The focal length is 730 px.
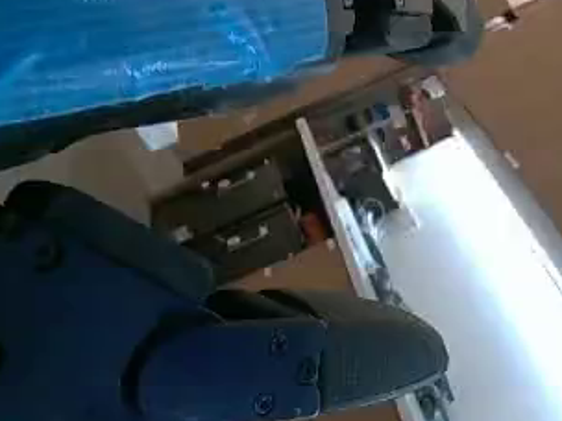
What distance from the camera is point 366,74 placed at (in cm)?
398.8

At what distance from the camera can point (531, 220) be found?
2.71 m

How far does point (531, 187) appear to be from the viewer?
2.71 m

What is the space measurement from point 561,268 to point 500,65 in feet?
4.14

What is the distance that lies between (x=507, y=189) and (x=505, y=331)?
2.008 ft

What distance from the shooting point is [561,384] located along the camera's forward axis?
2.34 meters

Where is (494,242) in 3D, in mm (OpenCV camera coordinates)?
(896, 135, 2975)

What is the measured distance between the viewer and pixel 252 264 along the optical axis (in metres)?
3.01

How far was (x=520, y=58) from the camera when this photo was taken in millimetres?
3356

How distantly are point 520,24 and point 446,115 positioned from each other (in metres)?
0.59

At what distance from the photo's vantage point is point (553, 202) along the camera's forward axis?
259.7 centimetres

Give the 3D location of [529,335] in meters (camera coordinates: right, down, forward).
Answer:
(0.897, 0.450, 2.544)

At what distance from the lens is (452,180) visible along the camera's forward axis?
11.162 ft

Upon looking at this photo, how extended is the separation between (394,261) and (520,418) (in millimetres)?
992

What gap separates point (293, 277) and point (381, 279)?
1.317 feet

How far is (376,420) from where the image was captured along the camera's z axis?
2.13 metres

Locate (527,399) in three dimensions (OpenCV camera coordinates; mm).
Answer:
(826, 634, 2358)
